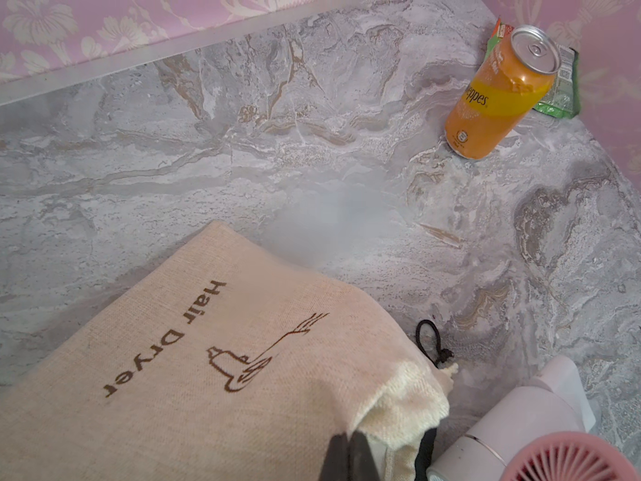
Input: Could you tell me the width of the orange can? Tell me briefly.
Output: The span of the orange can from edge to edge is 6.2 centimeters.
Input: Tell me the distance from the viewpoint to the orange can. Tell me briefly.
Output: From the viewpoint of this photo, the orange can is 28.2 centimeters away.
